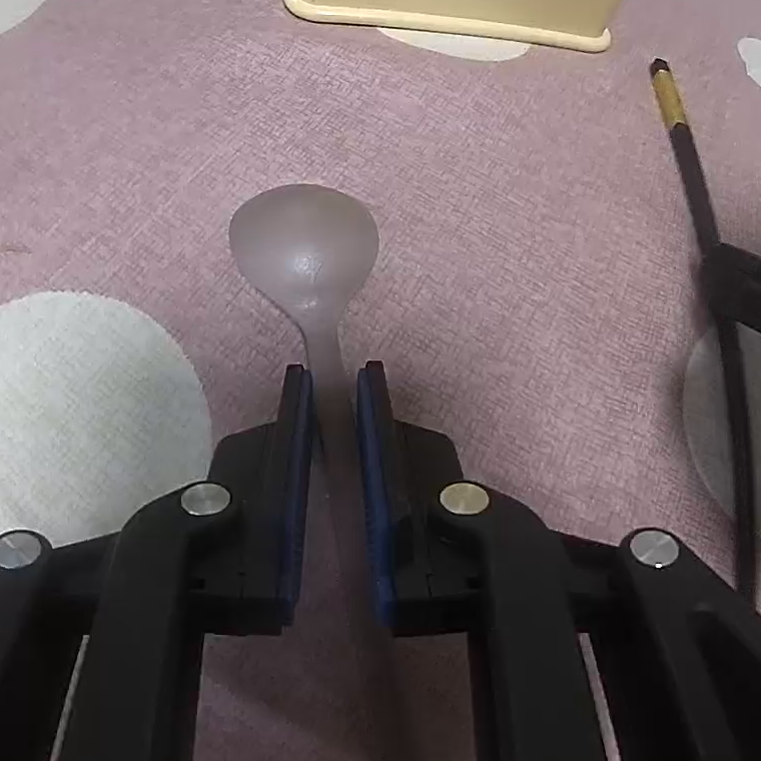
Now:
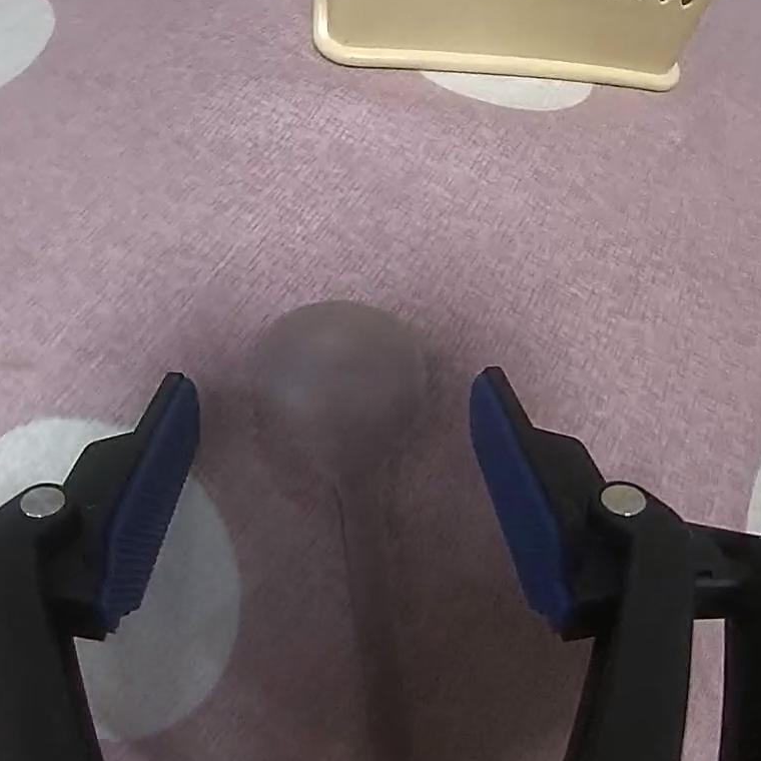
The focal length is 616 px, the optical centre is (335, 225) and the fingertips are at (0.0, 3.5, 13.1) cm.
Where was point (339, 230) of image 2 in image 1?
[304, 144]
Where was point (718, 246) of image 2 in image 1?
[645, 174]
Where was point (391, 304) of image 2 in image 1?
[348, 200]
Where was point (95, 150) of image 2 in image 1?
[90, 83]
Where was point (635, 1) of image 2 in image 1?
out of view
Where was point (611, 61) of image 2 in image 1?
[547, 24]
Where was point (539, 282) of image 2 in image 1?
[479, 190]
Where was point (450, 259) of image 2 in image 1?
[400, 169]
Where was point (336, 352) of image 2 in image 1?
[301, 220]
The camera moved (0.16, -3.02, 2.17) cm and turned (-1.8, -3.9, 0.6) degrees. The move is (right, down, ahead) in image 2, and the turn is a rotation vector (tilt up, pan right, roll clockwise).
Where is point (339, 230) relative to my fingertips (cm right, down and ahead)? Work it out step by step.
In image 1: (304, 144)
Lens distortion: small
With the camera's turn undone = (304, 144) rotated by (1.8, 3.9, -0.6) degrees = (345, 124)
Disparity in y = 124 - 230 = -106 px
Pixels from centre = 124 - 225 = -101 px
Depth = (focal length * move down - pixels from centre * move ahead) / disparity = (616 * (-3.02) - (-101) * 2.17) / (-106) = (-1860.32 - (-219.17)) / (-106) = -1641.15 / (-106) = 15.5 cm
Right of the camera = (x - centre x) * depth / focal length = (339 - 335) * 15.5 / 616 = 0.1 cm
Down from the camera = (y - centre y) * depth / focal length = (230 - 225) * 15.5 / 616 = 0.1 cm
Offset = (right, down, depth) - fingertips = (0.1, 0.1, 15.5) - (0.0, 3.5, 13.1) = (0.1, -3.4, 2.4) cm
Between the fingers? no
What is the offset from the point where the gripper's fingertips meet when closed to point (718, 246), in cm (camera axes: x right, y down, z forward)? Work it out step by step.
In image 1: (645, 174)
Lens distortion: too large to triangulate
Estimated depth ~ 15.6 cm
Right of the camera ~ 11.3 cm
Down from the camera ~ 0.6 cm
Offset = (right, down, depth) - fingertips = (11.3, 0.6, 15.6) - (0.0, 3.5, 13.1) = (11.3, -2.9, 2.5) cm
Between the fingers? no
